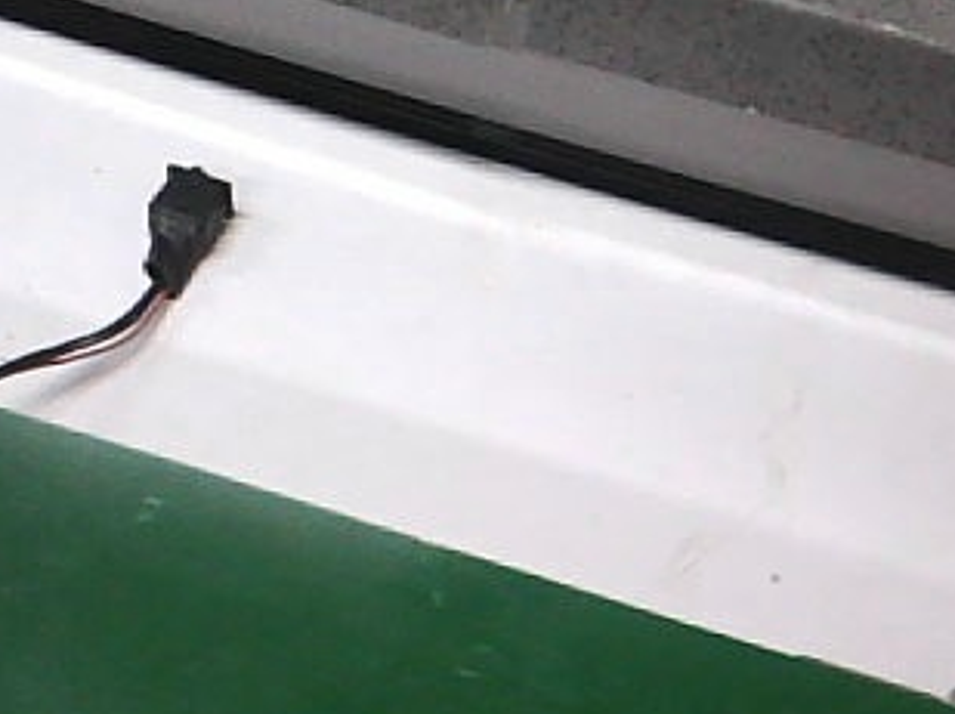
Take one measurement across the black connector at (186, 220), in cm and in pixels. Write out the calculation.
Physical size ≈ 3.8 cm
Edge pixels: (155, 283), (209, 175)
Size in the image = √((209 - 155)² + (283 - 175)²) = 121 px
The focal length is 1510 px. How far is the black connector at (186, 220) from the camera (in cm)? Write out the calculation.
Distance from the camera = focal length × physical size / size in the image = 1510 × 3.8 / 121 = 47.4 cm
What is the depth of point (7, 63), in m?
0.497
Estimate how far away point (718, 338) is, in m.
0.449
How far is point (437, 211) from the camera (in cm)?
47.1
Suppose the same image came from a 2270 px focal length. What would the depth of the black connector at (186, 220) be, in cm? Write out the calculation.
Distance from the camera = focal length × physical size / size in the image = 2270 × 3.8 / 121 = 71.3 cm
